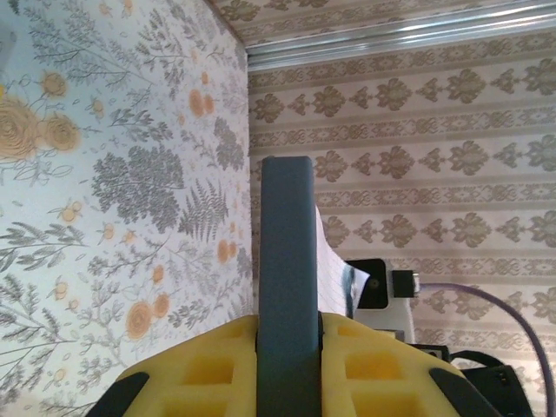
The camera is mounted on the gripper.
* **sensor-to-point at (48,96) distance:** 0.267 meters
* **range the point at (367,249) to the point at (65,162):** 0.573 meters
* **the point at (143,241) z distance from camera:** 0.375 meters
